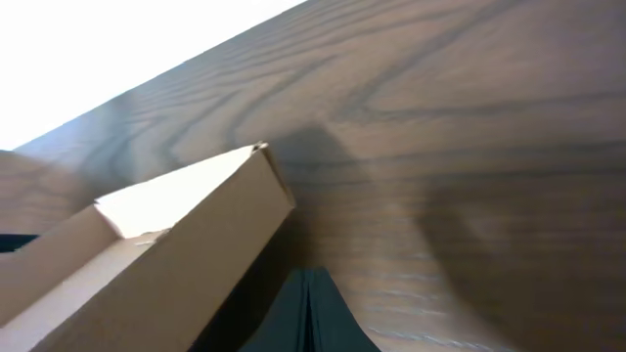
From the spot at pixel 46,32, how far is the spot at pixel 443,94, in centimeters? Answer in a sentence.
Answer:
Going straight from the spot at pixel 46,32 to the spot at pixel 443,94 covers 39 cm.
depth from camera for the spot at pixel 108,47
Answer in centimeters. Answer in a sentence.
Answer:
Seen from the camera, the spot at pixel 108,47 lies at a depth of 33 cm.
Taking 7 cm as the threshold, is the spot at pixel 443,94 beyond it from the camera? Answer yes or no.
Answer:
yes
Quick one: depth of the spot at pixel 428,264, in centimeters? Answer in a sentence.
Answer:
In camera coordinates, the spot at pixel 428,264 has a depth of 14 cm.
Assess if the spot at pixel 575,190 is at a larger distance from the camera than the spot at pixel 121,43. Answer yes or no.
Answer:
no
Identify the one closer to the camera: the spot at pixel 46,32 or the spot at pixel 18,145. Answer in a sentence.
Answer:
Measured from the camera, the closer of the spot at pixel 46,32 and the spot at pixel 18,145 is the spot at pixel 46,32.
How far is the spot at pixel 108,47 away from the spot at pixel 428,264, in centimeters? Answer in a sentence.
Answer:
The real-world distance between the spot at pixel 108,47 and the spot at pixel 428,264 is approximately 37 cm.
